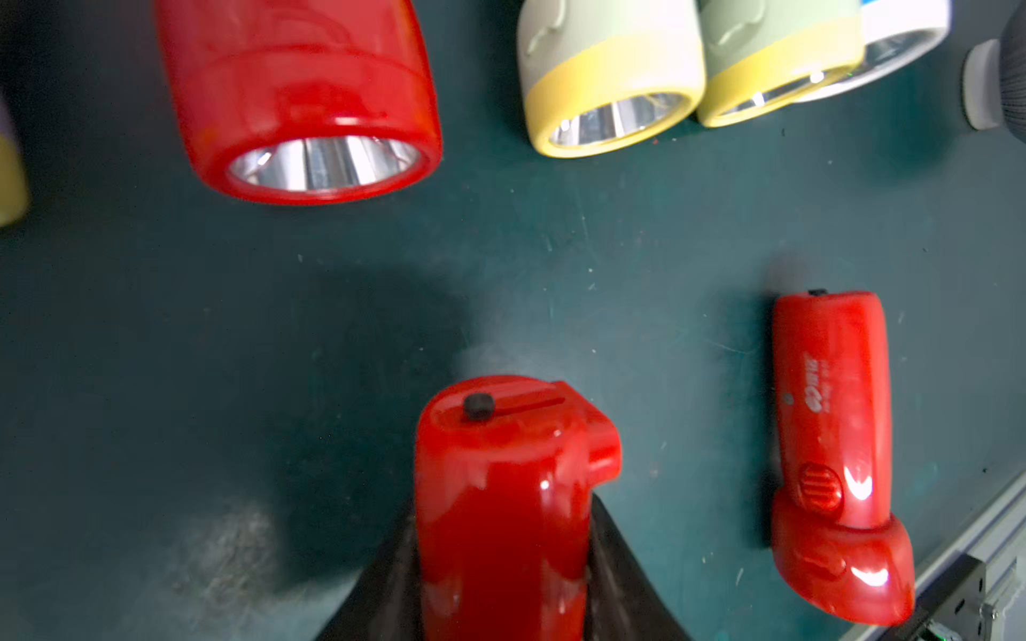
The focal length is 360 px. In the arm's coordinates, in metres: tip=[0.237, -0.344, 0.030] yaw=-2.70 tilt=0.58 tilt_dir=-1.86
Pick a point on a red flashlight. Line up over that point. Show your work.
Red flashlight: at (304, 90)
Where the gripper would land: (508, 512)
Error right in the picture ≈ -0.043 m
Error up in the picture ≈ 0.083 m
Picture right, in the arm's axes = (cos(yaw), sin(yaw)) = (cos(-2.70), sin(-2.70)) = (-0.904, -0.427)
Picture up, in the arm's axes = (-sin(yaw), cos(yaw)) = (0.427, -0.904)
Move = error right × picture right + error up × picture up = -0.043 × (-0.904, -0.427) + 0.083 × (0.427, -0.904) = (0.074, -0.057) m
Target = tip + move = (0.237, -0.344) + (0.074, -0.057) = (0.311, -0.401) m
Length of the move = √(0.074² + (-0.057)²) = 0.093 m
Lined up already (within 0.02 m)? 0.093 ≥ 0.02, so no
